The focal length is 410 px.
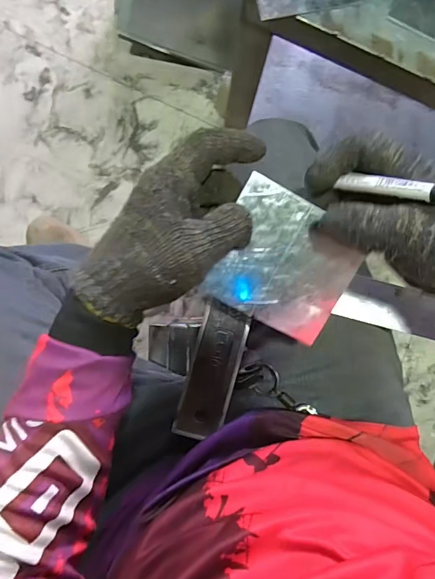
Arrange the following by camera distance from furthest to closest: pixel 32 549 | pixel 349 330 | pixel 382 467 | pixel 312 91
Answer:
pixel 312 91 > pixel 349 330 > pixel 382 467 > pixel 32 549

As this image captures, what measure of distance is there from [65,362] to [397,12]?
1.482 ft

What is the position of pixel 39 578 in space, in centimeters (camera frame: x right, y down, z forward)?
(-11.1, 18.3, 26.9)

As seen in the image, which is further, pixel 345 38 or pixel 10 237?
pixel 10 237

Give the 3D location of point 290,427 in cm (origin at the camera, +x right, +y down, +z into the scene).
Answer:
(6.4, 11.9, 34.9)

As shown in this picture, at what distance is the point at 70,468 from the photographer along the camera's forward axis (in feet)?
0.914

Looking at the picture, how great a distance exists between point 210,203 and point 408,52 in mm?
282

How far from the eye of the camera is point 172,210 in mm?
272

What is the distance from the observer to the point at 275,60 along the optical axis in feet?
2.640

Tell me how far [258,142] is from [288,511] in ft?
0.826

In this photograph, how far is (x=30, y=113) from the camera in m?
0.897

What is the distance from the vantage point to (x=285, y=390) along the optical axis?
0.391 metres

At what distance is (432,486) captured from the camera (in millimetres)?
393

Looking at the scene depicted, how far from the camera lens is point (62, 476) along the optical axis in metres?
0.276

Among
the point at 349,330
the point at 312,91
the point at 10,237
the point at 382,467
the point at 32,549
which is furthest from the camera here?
the point at 10,237

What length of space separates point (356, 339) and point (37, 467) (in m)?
0.279

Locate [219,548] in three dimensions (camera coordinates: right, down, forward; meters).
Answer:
(0.002, 0.160, 0.253)

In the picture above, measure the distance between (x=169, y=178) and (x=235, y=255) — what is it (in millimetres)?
79

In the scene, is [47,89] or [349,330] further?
[47,89]

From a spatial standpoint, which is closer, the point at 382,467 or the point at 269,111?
the point at 382,467

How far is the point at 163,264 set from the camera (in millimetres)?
266

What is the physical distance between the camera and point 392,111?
797 mm

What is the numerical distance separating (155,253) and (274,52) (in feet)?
2.387
